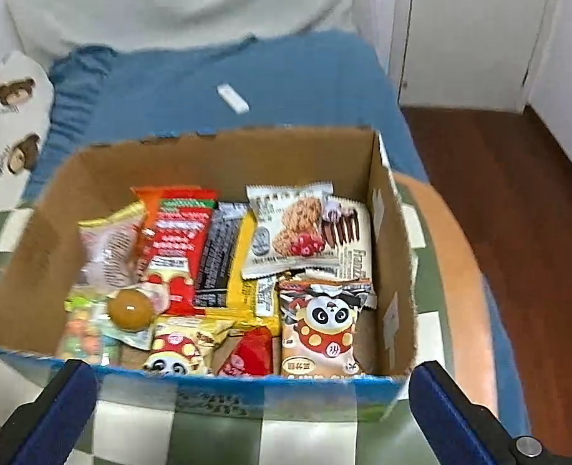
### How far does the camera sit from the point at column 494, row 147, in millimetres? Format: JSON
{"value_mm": 1687}

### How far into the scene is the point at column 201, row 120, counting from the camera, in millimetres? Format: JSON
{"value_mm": 1101}

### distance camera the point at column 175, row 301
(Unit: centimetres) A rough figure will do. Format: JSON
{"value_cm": 33}

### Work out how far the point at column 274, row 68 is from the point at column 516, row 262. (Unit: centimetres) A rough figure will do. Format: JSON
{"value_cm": 115}

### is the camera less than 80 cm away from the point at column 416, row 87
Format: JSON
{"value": false}

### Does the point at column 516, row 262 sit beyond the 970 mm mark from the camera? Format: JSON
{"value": true}

